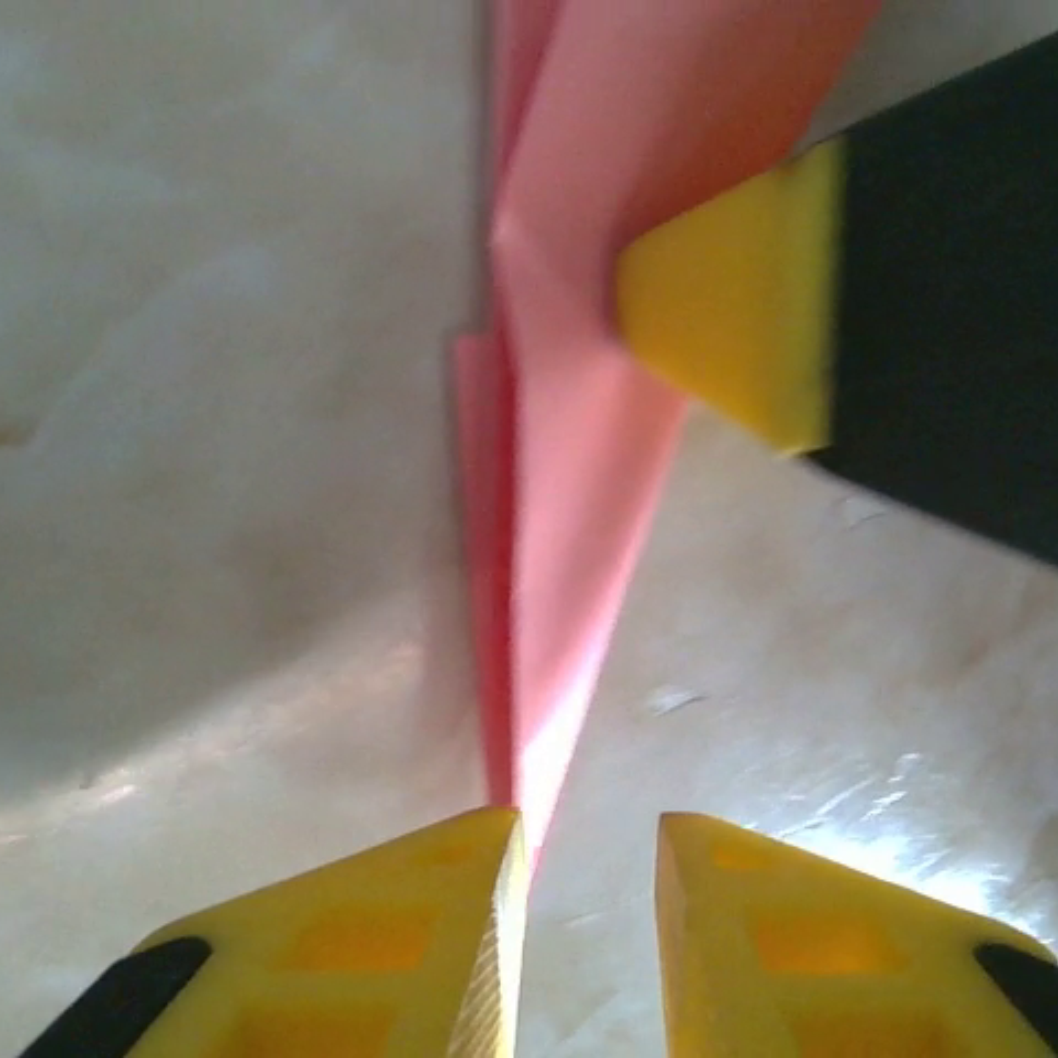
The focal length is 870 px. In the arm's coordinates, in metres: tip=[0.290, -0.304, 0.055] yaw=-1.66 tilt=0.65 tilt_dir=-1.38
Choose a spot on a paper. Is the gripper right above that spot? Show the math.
Paper: at (567, 463)
Spot straight below the gripper: (429, 710)
Error right in the image ≈ 0.022 m
Error up in the image ≈ 0.034 m
Image right, in the arm's axes = (cos(yaw), sin(yaw)) = (cos(-1.66), sin(-1.66)) = (-0.089, -0.996)
Image up, in the arm's axes = (-sin(yaw), cos(yaw)) = (0.996, -0.089)
Move = error right · image right + error up · image up = 0.022 · (-0.089, -0.996) + 0.034 · (0.996, -0.089) = (0.032, -0.025) m
New position = tip + move = (0.290, -0.304) + (0.032, -0.025) = (0.322, -0.329) m
Length of the move = √(0.032² + (-0.025)²) = 0.041 m
Lined up (within 0.02 m)? 0.041 ≥ 0.02, so no
